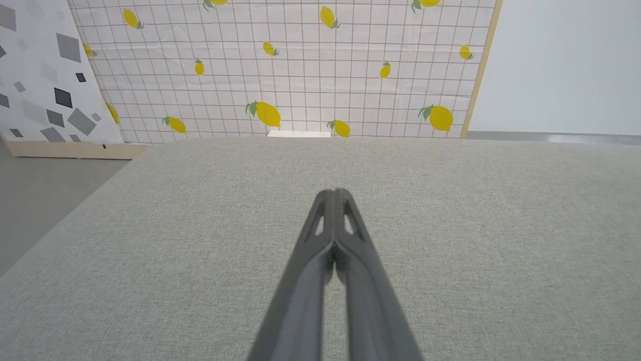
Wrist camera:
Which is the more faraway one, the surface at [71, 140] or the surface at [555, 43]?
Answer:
the surface at [71, 140]
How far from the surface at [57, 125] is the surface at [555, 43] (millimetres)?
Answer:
about 1883 mm
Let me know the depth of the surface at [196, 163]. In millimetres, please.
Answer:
about 423 mm
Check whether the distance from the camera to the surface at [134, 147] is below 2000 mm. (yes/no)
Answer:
yes
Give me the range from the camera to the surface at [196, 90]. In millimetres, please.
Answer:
about 958 mm
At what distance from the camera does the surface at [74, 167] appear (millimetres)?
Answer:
about 1147 mm
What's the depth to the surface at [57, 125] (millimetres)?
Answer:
about 1077 mm
